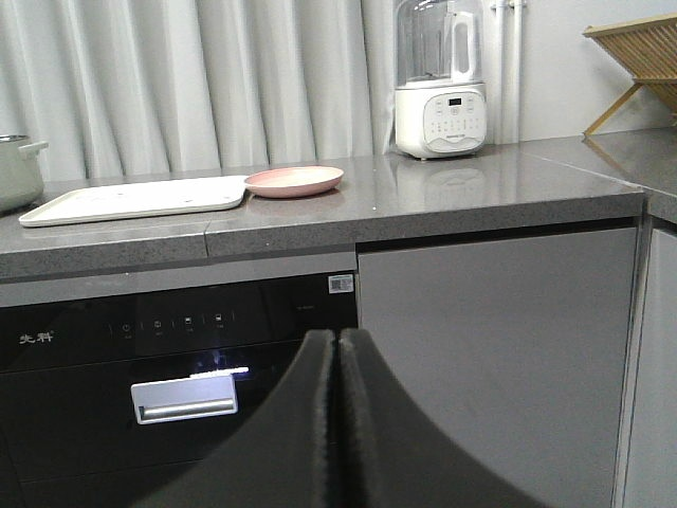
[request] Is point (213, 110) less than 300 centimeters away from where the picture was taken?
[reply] yes
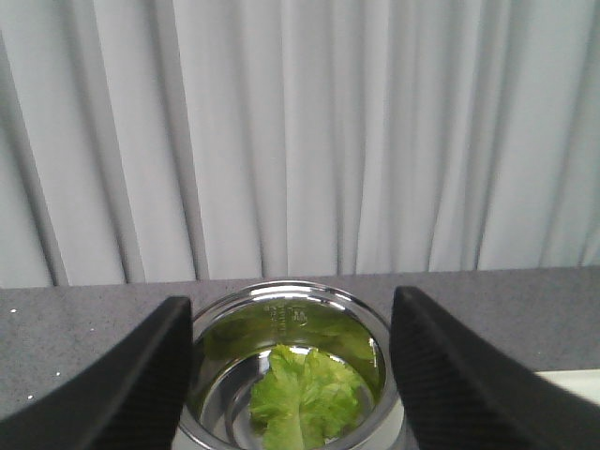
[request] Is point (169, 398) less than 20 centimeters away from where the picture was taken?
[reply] yes
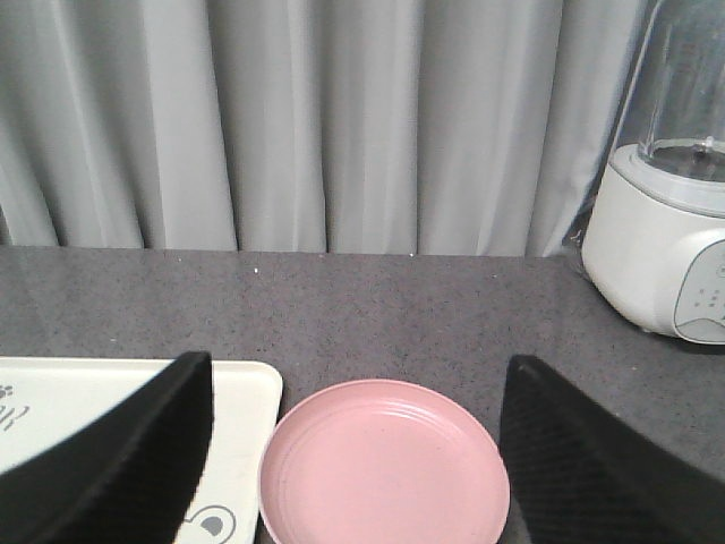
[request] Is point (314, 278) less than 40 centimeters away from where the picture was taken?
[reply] no
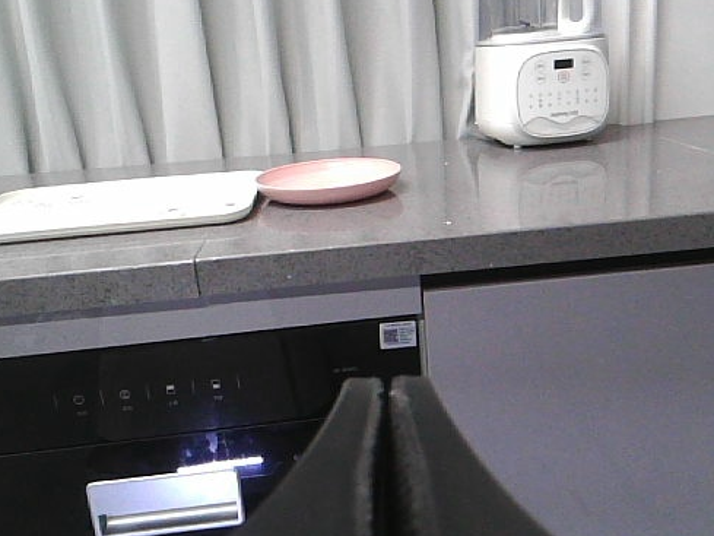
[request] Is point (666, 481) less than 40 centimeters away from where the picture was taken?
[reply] no
